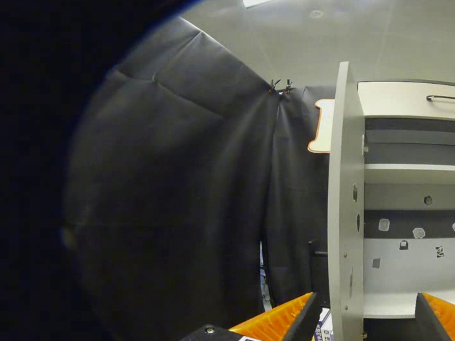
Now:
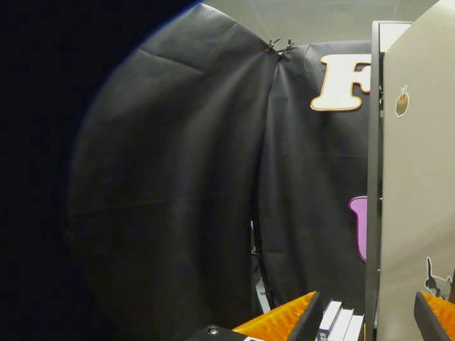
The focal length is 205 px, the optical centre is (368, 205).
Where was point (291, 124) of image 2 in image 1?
[292, 162]
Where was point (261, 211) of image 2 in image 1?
[269, 232]
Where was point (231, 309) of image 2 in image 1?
[242, 310]
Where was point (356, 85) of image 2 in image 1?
hidden
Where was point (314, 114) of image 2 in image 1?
[310, 154]
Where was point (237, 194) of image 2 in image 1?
[251, 218]
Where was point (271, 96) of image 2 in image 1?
[275, 135]
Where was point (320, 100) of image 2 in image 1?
[315, 143]
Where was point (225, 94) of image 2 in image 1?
[239, 137]
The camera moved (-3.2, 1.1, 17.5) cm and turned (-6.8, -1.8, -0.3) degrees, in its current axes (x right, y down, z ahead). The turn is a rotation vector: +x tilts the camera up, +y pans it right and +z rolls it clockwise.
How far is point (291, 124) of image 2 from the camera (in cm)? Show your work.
In image 1: (292, 162)
Lens distortion: too large to triangulate
Depth ≈ 63.4 cm
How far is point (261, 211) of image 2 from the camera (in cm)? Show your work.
In image 1: (269, 232)
Lens distortion: too large to triangulate
Depth ≈ 61.7 cm
